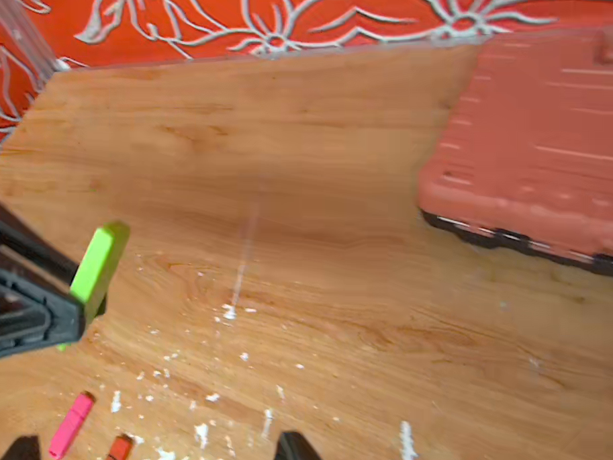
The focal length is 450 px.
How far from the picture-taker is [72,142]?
67.1 centimetres

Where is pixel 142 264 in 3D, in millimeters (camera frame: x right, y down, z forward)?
(-191, 39, 505)

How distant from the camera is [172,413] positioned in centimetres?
40.8

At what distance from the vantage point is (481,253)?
44.4 centimetres

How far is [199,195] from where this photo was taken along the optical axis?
0.547 meters

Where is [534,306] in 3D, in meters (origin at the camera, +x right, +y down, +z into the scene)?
(0.159, 0.052, 0.415)

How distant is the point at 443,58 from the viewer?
1.893ft

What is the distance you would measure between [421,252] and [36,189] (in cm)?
55.4

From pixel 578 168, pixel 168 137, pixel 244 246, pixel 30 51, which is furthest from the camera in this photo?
pixel 30 51

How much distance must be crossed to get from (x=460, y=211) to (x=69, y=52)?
2.498ft

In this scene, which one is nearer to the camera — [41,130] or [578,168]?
[578,168]

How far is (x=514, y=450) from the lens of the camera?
0.364m

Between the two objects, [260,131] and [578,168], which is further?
[260,131]

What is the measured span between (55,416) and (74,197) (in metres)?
0.298

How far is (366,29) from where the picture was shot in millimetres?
623

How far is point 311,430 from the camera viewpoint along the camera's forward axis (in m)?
0.386

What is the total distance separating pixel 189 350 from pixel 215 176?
210 millimetres

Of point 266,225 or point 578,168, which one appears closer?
point 578,168

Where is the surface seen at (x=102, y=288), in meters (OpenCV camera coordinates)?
(-0.091, 0.025, 0.189)

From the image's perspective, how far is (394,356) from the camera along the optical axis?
16.07 inches

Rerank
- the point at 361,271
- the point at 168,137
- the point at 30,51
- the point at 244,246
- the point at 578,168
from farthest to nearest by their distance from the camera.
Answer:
the point at 30,51 > the point at 168,137 > the point at 244,246 > the point at 361,271 > the point at 578,168

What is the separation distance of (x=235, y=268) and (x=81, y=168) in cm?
33.1

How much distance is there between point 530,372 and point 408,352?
0.249ft
